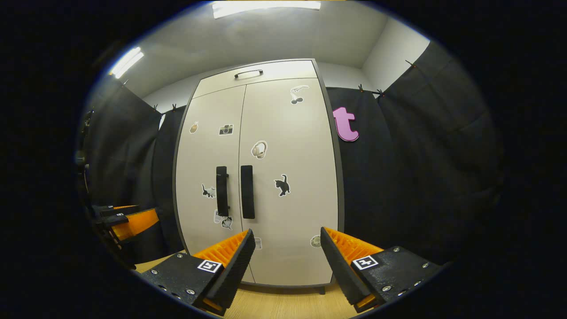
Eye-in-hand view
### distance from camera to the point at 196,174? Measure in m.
0.35 meters

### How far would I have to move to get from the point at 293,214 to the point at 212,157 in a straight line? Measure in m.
0.27 meters

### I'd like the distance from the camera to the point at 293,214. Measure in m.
0.32 meters

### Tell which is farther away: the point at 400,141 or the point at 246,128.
the point at 400,141

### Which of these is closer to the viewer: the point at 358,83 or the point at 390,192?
the point at 390,192

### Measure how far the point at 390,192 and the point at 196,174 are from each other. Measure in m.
0.96 meters

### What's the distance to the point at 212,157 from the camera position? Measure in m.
0.36 meters

